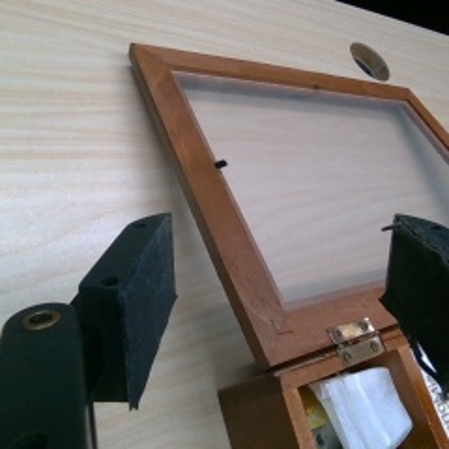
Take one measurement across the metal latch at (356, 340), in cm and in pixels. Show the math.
Real span: about 1.6 cm
Endpoints: (348, 322), (365, 360)
Span in the image = sqrt((365 - 348)^2 + (360 - 322)^2) = 42 px
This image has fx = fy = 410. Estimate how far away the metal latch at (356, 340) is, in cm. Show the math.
Distance = focal length * real span / span in the image = 410 * 1.6 / 42 = 15.6 cm
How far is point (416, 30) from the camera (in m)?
0.495
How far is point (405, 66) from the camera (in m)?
0.432
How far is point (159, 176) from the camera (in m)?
0.217
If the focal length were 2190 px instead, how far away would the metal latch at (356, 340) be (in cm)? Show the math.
Distance = focal length * real span / span in the image = 2190 * 1.6 / 42 = 83.4 cm
